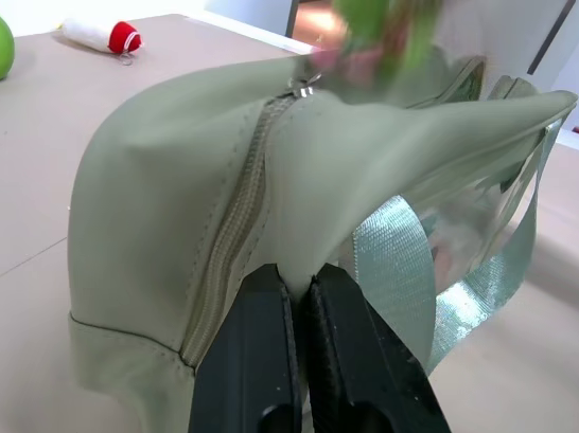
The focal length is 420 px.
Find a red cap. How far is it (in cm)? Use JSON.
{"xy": [122, 38], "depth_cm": 53.7}
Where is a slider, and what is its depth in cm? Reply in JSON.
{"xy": [306, 89], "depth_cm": 11.8}
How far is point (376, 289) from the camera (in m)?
0.102
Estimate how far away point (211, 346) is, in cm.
6.7
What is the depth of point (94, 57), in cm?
54.8
